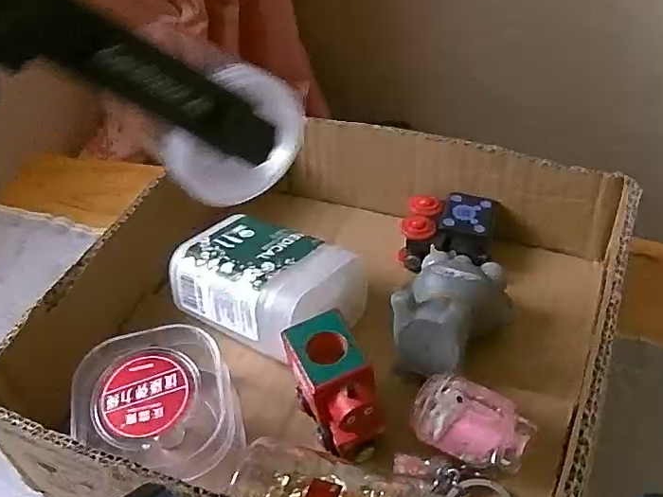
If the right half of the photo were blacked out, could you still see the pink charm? no
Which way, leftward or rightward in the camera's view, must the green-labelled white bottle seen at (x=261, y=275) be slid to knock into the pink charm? rightward
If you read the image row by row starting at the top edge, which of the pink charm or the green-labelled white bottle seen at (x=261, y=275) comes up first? the green-labelled white bottle
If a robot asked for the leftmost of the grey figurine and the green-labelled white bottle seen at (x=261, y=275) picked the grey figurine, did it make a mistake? yes
